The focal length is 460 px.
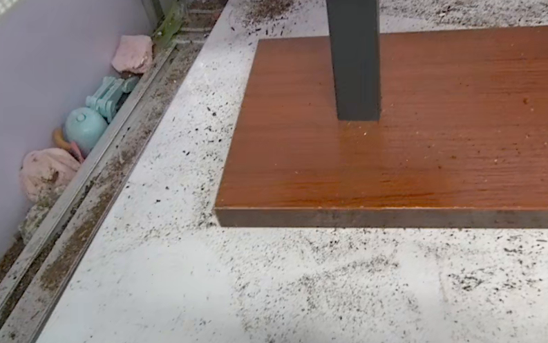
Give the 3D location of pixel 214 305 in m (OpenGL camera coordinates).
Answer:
(-0.028, -0.062, -0.232)

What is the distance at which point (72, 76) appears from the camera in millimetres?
392

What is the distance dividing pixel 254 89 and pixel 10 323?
188 mm

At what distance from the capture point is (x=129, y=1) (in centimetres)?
45.0

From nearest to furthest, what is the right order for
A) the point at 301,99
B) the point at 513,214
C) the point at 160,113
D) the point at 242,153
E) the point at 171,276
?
1. the point at 513,214
2. the point at 171,276
3. the point at 242,153
4. the point at 301,99
5. the point at 160,113

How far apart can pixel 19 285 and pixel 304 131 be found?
0.186 meters

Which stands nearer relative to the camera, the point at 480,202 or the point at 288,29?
the point at 480,202

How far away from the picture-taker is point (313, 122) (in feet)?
0.924

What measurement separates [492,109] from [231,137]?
0.161 m

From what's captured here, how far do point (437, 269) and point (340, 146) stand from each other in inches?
3.33

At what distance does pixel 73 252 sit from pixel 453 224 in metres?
0.217

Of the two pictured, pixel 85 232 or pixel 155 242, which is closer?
pixel 155 242

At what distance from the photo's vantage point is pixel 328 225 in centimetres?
24.6

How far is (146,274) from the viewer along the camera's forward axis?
25.1 centimetres

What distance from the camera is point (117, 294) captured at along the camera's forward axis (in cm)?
24.7

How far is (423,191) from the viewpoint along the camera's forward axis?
23.3 cm

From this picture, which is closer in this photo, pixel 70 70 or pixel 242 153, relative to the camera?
pixel 242 153

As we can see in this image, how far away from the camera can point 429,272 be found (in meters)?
0.219

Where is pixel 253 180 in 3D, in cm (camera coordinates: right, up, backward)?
(-1.0, -0.5, -26.0)

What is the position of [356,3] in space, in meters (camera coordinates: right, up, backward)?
(0.041, 0.075, -0.227)

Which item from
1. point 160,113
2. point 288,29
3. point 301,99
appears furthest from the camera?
point 288,29

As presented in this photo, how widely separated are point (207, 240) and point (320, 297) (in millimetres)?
72

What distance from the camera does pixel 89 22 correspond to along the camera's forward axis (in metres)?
0.408
